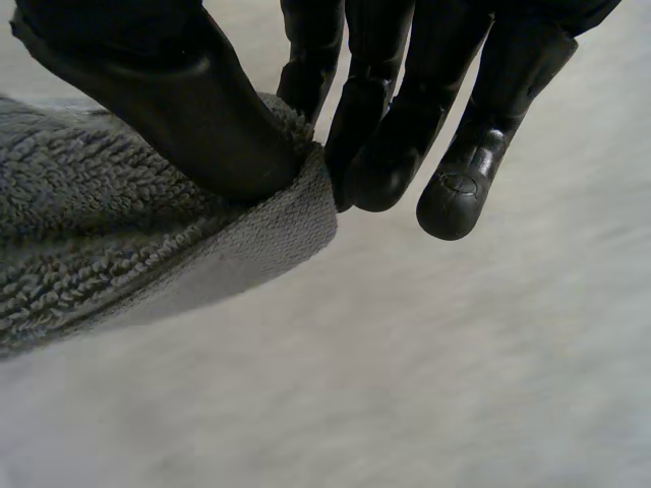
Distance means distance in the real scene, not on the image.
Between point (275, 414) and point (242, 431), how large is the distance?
42 mm

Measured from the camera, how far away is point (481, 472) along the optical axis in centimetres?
49.9

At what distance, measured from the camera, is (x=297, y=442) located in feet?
1.561

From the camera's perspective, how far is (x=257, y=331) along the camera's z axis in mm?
495

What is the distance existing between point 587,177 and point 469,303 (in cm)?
26.8

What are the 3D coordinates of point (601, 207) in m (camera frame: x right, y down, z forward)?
(0.410, -0.048, 0.582)

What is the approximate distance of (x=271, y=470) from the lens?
466 mm

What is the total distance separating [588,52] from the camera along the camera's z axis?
2.016 feet

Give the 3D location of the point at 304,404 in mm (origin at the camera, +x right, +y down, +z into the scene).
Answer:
(-21, 199, 485)

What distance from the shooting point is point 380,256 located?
53.1 cm

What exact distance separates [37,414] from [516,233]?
63.9 centimetres

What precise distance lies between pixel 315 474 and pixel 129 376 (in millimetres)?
248

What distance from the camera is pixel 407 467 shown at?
48.8cm

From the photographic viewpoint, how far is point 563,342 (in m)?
0.544

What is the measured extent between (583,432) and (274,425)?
40.8cm

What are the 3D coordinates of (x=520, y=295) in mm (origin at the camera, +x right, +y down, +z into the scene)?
(272, 75, 547)

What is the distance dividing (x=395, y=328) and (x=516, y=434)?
0.684 ft

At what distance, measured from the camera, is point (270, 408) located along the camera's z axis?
0.480 m
